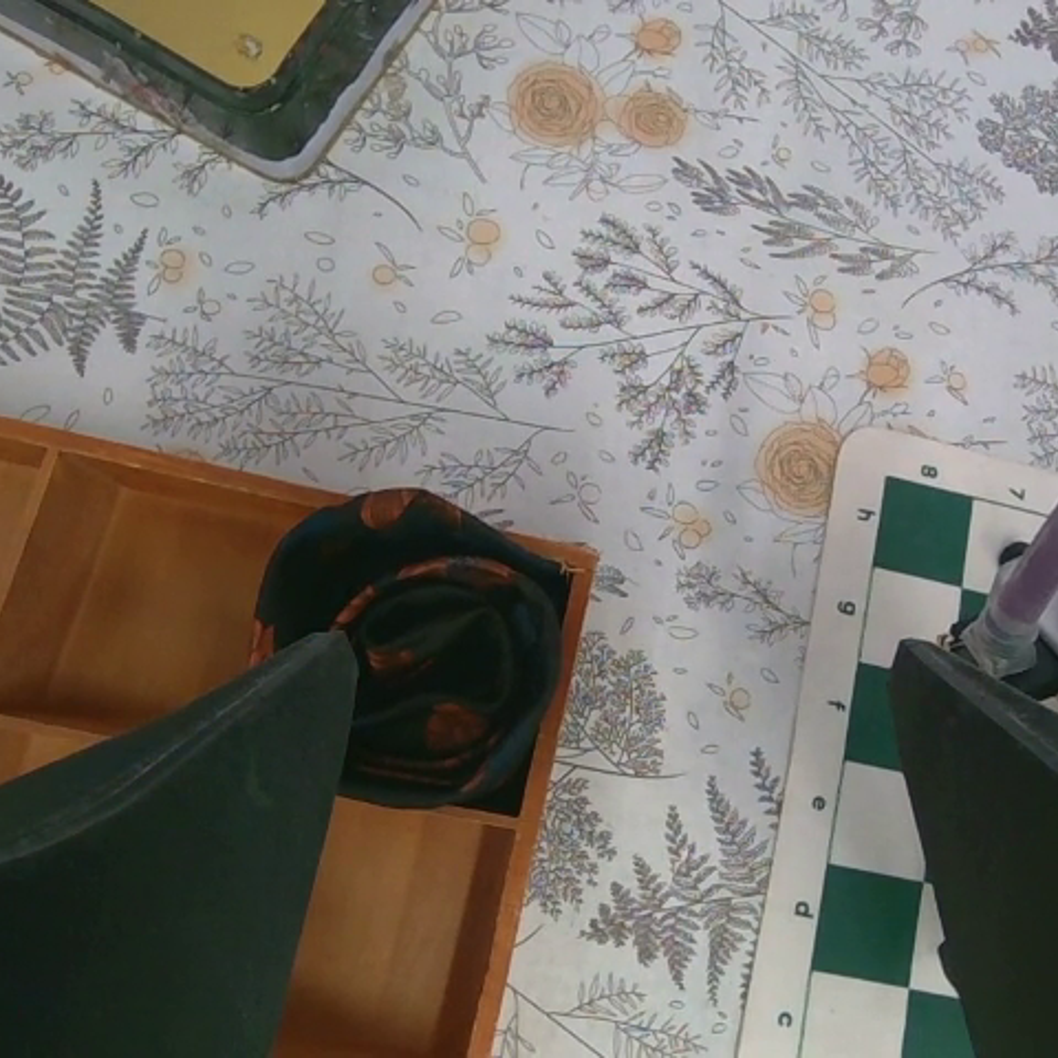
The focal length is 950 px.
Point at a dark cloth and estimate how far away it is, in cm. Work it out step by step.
Location: (397, 574)
Edge pixels: (256, 631), (559, 664)
Span in the image = sqrt((559 - 256)**2 + (664 - 631)**2) = 305 px
Real span ~ 8.5 cm
Distance from the camera = focal length * real span / span in the image = 950 * 8.5 / 305 = 26.5 cm
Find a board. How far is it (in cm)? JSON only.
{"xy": [929, 505], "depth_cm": 37.3}
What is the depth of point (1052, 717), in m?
0.11
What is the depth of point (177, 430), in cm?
34.4
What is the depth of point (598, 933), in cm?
32.8
